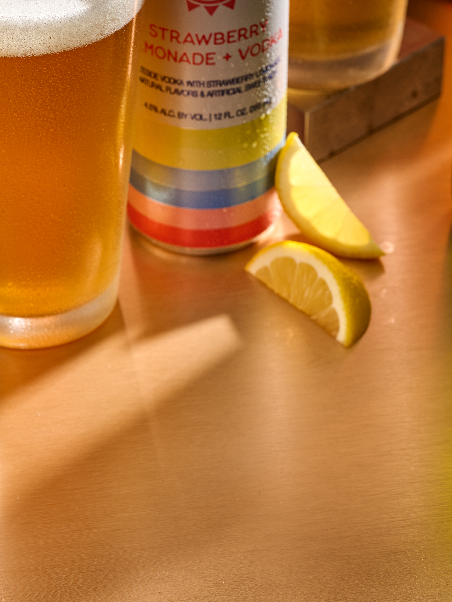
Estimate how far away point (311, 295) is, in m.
0.89
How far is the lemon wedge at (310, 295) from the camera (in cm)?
89.6
